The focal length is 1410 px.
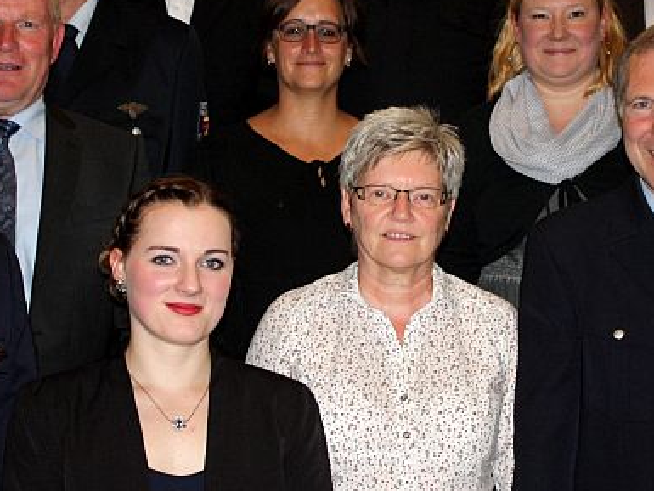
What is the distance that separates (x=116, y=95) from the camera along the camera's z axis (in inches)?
151

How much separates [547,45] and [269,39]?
0.79 metres

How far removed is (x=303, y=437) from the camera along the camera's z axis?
2.73 meters

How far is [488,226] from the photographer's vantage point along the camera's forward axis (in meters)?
3.59

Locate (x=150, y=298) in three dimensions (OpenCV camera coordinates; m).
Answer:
(-0.34, 0.10, 2.71)

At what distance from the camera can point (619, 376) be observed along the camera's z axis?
2.71 metres

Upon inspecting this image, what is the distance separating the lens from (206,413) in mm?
2740

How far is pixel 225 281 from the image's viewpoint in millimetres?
2782

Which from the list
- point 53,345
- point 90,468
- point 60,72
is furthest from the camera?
point 60,72

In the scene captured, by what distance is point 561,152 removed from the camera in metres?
3.53

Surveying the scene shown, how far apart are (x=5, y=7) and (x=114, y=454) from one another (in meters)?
1.24

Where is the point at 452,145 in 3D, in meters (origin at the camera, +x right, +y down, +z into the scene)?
(0.28, -0.22, 3.09)

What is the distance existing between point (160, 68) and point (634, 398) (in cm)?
179

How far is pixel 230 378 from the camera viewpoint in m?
2.75

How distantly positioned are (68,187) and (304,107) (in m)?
0.79

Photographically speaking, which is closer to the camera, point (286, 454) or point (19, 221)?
point (286, 454)

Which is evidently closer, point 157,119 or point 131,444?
point 131,444

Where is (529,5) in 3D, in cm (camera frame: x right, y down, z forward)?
(53, -63, 369)

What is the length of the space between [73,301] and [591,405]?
1270 mm

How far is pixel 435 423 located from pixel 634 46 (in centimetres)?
88

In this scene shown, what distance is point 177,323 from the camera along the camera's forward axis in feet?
8.84

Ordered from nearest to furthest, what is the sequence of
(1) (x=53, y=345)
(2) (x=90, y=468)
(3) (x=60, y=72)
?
(2) (x=90, y=468), (1) (x=53, y=345), (3) (x=60, y=72)

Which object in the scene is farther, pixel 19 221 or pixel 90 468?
pixel 19 221
